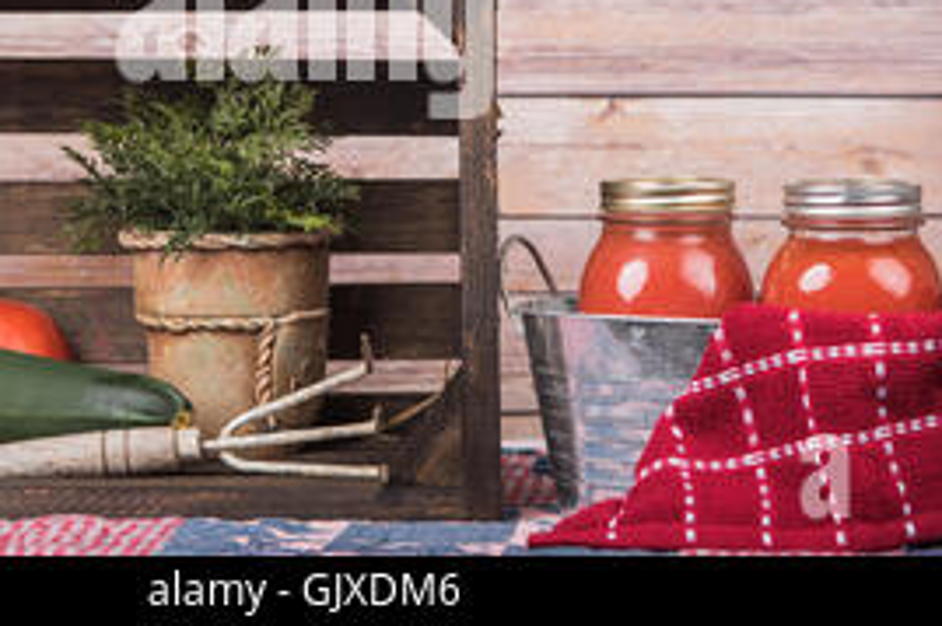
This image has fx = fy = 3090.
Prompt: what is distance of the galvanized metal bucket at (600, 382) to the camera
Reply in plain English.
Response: The galvanized metal bucket at (600, 382) sits 1.576 m from the camera.

